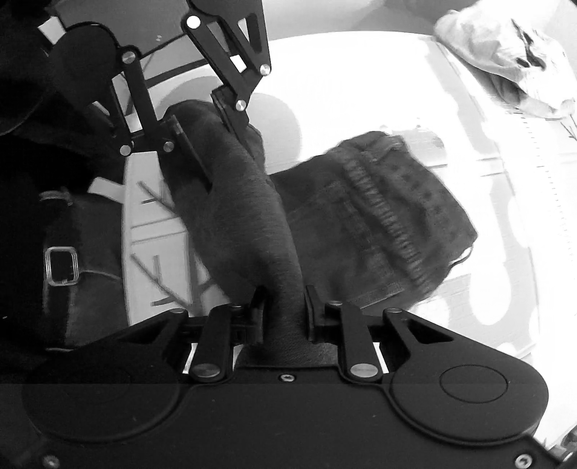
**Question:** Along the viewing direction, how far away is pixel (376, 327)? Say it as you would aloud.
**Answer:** Eighty-seven millimetres

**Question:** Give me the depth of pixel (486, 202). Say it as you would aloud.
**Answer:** Three hundred one millimetres

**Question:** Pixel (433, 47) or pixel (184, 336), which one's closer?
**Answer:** Pixel (184, 336)

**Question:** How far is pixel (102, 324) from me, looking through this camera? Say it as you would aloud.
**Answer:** Three hundred six millimetres

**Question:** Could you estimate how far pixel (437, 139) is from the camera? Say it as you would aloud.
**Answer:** Three hundred twenty-seven millimetres

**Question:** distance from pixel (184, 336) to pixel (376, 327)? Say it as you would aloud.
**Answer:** Sixty-six millimetres

